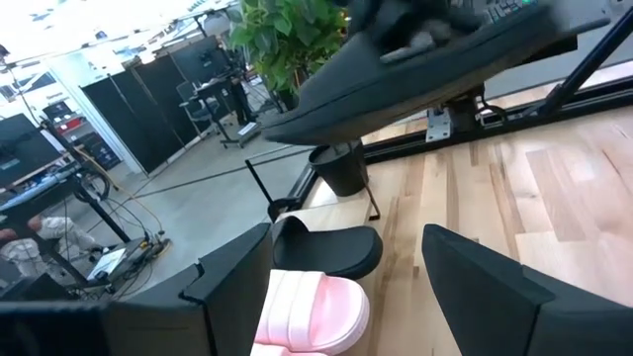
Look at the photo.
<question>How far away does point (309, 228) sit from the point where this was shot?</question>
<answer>It's roughly 23.5 inches from the lens.</answer>
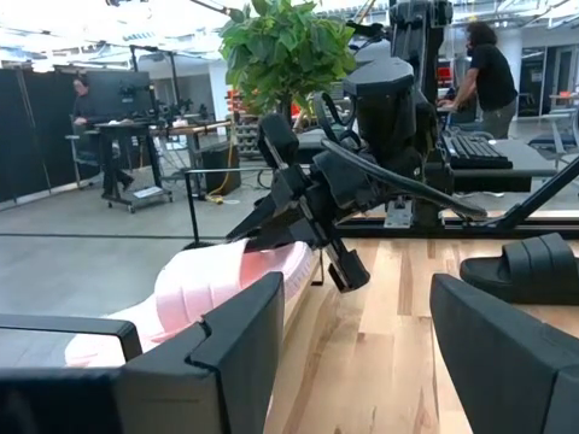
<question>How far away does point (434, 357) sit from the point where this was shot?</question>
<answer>It's roughly 15.0 inches from the lens.</answer>
